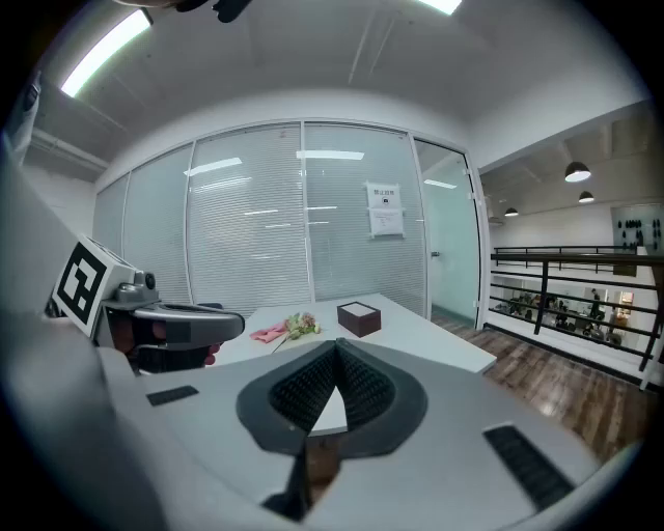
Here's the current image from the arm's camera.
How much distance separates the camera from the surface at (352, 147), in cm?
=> 128 cm
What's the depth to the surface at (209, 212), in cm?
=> 114 cm
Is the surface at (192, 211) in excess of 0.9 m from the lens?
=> yes
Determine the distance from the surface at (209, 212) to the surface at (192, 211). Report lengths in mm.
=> 200 mm
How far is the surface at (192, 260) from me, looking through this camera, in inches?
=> 45 in
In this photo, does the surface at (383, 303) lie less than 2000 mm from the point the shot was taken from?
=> yes
